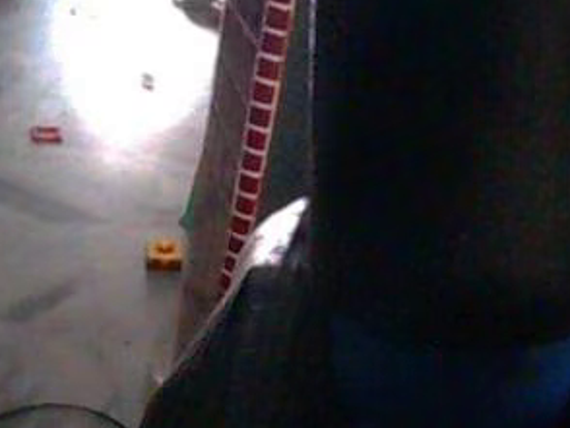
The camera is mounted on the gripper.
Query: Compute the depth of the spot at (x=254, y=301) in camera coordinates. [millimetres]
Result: 69 millimetres.
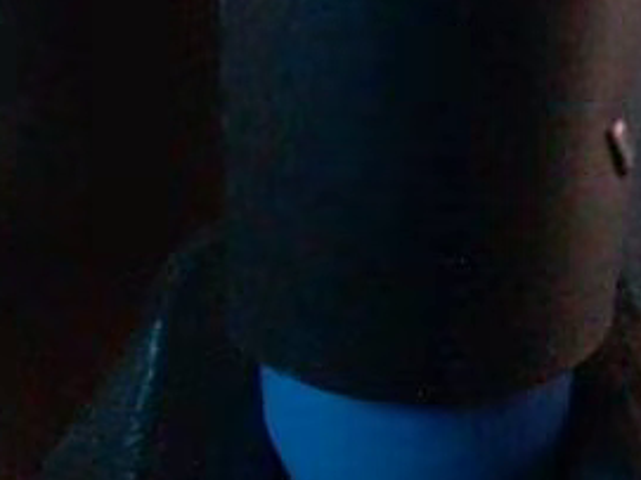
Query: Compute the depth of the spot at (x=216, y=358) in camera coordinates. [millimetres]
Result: 67 millimetres.
